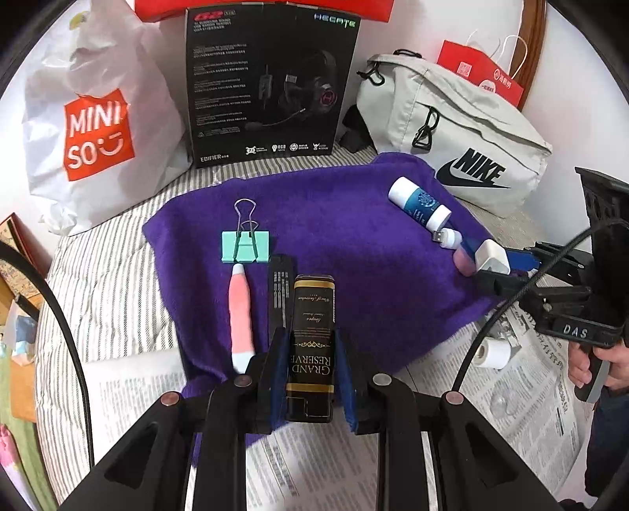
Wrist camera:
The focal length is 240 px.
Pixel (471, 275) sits 232 millimetres from the camera.
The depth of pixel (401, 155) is 296 millimetres.
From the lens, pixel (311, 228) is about 240 millimetres away.
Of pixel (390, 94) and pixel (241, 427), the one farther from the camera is pixel (390, 94).
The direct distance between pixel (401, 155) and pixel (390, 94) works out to 103 millimetres.
